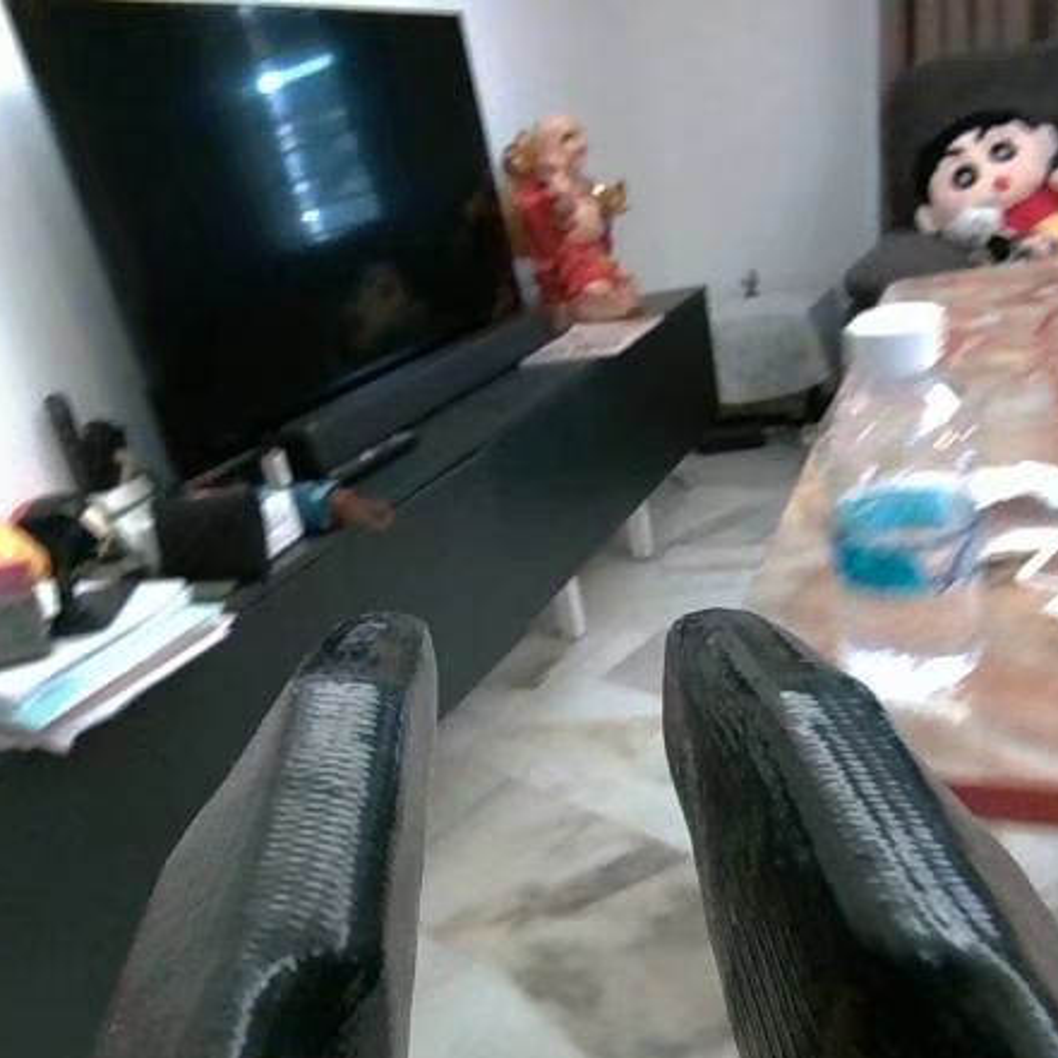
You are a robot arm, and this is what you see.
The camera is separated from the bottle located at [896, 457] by 32.1 centimeters.
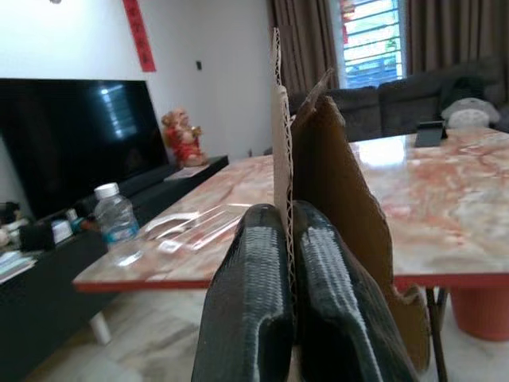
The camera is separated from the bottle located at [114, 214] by 50.6 centimeters.
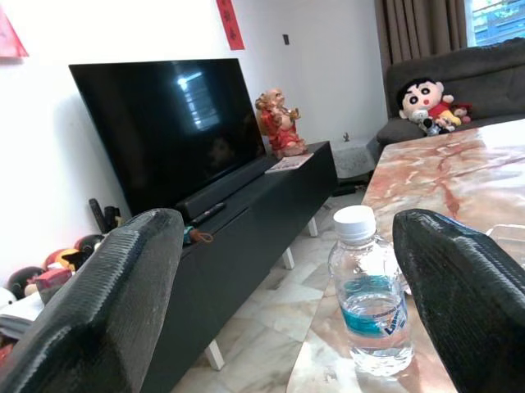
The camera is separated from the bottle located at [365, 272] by 24.2 centimeters.
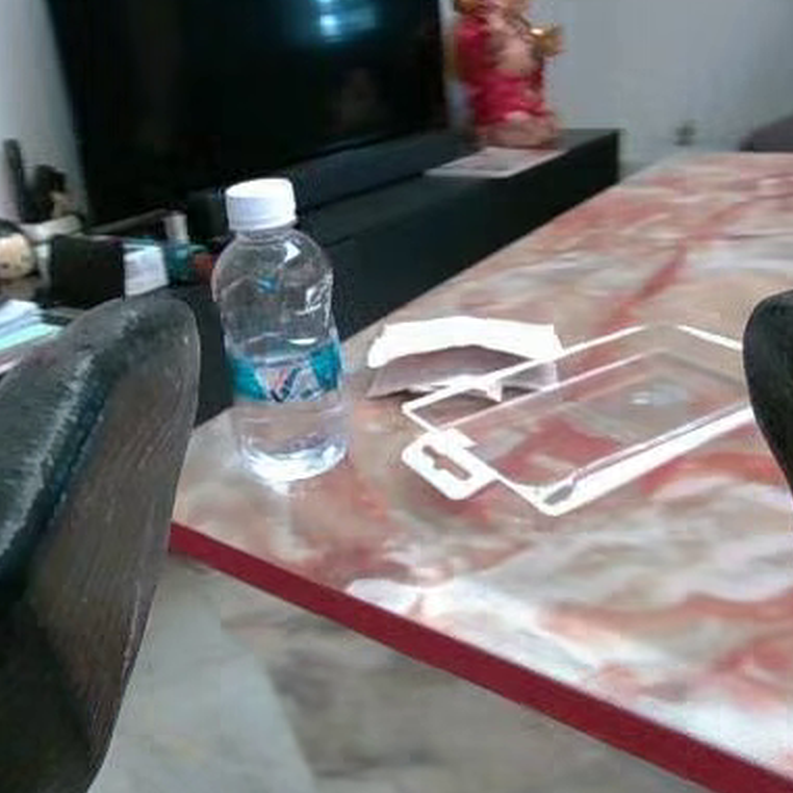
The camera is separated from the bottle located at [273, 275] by 35.2 centimeters.
